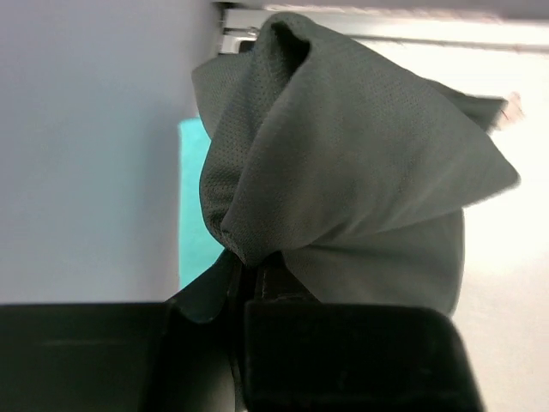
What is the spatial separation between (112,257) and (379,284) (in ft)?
0.795

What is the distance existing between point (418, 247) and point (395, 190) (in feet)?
0.227

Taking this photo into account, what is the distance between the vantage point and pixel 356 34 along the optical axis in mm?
338

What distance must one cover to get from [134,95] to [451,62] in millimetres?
291

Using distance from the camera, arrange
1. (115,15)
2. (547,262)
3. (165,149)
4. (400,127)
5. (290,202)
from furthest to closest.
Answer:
(165,149) > (547,262) > (115,15) > (400,127) > (290,202)

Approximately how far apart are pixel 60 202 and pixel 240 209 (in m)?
0.200

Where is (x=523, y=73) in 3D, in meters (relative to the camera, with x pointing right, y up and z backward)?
(0.223, 0.119, -0.291)

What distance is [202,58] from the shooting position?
38.9 centimetres

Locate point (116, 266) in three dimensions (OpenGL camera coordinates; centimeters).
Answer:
(-14.7, -5.5, -32.4)

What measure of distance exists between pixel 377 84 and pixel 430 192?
7.4 cm

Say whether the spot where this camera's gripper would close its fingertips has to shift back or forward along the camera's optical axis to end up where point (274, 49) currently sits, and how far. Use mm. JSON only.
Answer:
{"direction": "back", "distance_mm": 25}

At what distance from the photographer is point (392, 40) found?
0.330 meters

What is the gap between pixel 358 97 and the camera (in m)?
0.146

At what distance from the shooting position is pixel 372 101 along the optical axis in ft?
0.492

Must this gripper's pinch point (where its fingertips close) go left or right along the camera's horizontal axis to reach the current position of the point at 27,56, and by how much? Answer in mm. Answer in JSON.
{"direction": "left", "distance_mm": 143}

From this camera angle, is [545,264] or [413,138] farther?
[545,264]

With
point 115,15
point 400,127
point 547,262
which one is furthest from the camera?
point 547,262

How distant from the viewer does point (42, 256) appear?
245mm

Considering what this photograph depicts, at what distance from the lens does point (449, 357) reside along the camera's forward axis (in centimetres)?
3.1

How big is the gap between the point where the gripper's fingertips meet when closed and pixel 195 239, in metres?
0.201

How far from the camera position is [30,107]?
0.700ft

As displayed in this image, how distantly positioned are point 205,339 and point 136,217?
31.3cm

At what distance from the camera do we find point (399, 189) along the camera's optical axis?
175 mm

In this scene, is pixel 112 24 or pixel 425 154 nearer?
pixel 425 154

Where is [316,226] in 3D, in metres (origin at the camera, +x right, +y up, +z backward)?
(0.021, -0.007, -0.148)

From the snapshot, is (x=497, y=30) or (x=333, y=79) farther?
(x=497, y=30)

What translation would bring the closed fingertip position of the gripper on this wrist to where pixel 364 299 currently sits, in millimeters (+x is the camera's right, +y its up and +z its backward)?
(63, -37, -50)
